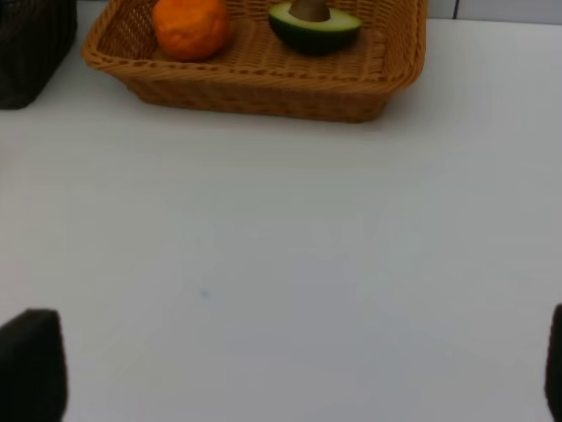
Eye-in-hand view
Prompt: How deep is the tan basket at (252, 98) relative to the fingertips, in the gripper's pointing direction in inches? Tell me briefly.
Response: To be level with the tan basket at (252, 98), the gripper must still advance 16.7 inches.

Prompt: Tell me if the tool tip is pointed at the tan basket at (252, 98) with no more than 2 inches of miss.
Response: no

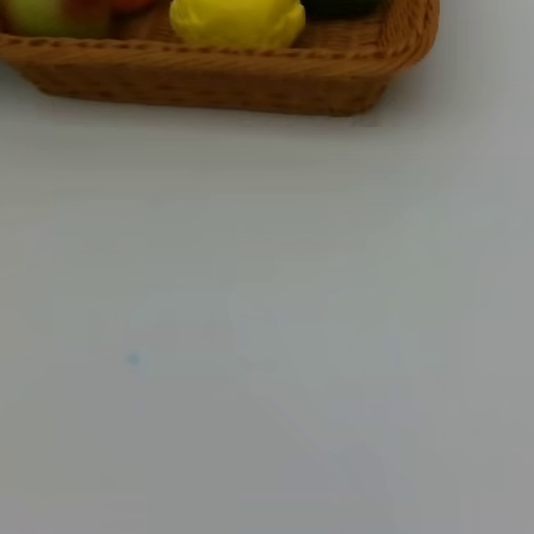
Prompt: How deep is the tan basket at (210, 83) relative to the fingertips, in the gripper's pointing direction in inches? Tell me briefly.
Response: To be level with the tan basket at (210, 83), the gripper must still advance 16.7 inches.

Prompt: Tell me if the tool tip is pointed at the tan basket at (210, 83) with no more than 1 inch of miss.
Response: no

